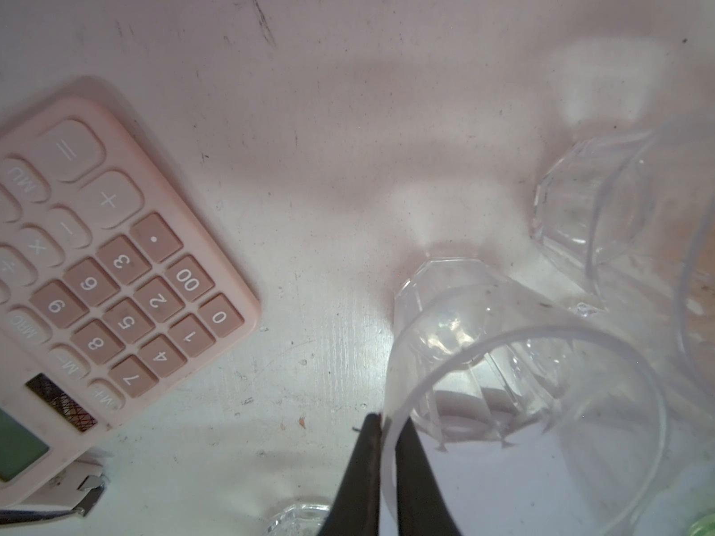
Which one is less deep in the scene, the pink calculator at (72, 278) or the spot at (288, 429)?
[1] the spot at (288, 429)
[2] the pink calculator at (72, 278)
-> 2
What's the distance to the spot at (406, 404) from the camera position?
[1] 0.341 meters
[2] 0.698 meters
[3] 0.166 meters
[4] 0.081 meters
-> 4
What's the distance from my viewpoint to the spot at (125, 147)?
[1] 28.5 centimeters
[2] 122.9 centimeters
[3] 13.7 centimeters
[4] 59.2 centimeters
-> 3
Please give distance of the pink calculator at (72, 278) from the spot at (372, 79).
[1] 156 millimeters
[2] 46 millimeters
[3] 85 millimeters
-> 1
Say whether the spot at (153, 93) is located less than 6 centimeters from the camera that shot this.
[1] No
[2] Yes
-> 1
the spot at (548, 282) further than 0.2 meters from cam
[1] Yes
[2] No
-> 2
